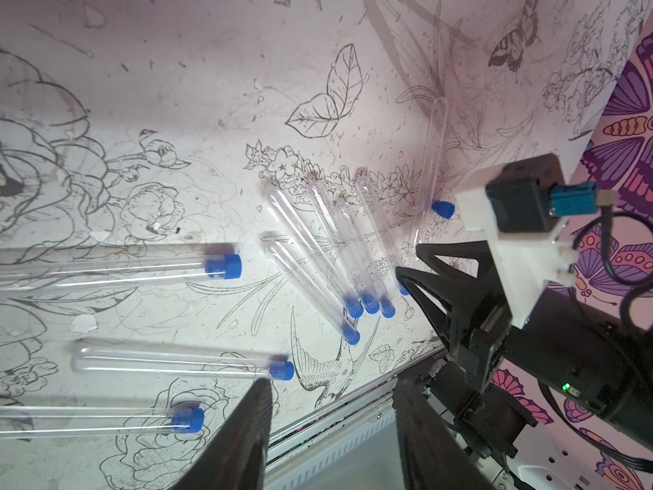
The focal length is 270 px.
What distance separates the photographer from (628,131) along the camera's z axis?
0.456 m

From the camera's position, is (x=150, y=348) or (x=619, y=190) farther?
(x=619, y=190)

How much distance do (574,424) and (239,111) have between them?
837mm

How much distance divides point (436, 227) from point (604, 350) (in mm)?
184

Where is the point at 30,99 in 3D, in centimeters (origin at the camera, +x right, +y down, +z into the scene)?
(-12.2, -5.7, 11.7)

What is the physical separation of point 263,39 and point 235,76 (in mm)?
25

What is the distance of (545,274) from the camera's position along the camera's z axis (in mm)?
156

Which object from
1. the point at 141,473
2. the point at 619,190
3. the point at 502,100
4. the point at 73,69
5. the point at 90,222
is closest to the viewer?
the point at 73,69

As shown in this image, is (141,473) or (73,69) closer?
(73,69)

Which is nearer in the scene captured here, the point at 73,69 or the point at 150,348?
the point at 73,69

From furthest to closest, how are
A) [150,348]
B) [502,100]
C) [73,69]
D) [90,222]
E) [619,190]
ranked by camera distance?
1. [619,190]
2. [502,100]
3. [150,348]
4. [90,222]
5. [73,69]

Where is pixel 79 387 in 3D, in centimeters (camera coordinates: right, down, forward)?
(-15.1, 8.2, 17.5)

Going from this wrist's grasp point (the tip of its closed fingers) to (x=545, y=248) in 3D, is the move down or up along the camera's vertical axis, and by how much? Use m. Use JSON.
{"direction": "up", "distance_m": 0.047}

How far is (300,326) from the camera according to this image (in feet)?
0.859

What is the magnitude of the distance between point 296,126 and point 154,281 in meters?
0.126

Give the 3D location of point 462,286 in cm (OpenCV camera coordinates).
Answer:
(10.1, 2.9, 20.1)

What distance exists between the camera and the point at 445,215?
285mm

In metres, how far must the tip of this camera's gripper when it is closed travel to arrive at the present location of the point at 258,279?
0.133

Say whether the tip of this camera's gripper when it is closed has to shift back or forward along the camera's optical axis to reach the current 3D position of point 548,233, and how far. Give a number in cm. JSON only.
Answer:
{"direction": "forward", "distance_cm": 4.2}

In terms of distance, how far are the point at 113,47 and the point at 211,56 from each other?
0.041 metres

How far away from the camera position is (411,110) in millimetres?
227

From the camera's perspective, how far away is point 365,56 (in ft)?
0.612

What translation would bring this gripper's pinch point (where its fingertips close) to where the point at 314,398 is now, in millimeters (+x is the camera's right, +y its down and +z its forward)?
(-17, 118, 227)

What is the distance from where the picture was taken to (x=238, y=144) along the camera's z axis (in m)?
0.167

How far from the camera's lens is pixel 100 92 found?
0.127 metres

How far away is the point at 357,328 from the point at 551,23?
378 mm

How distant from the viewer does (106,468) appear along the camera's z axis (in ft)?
0.690
